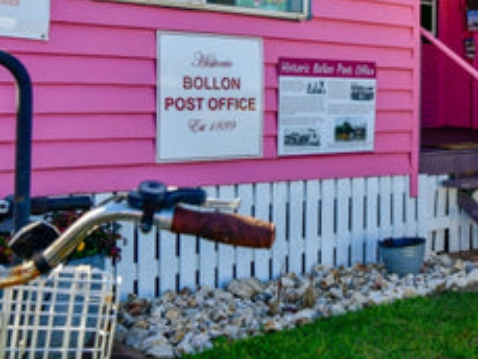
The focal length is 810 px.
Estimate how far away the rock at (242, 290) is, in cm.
543.0
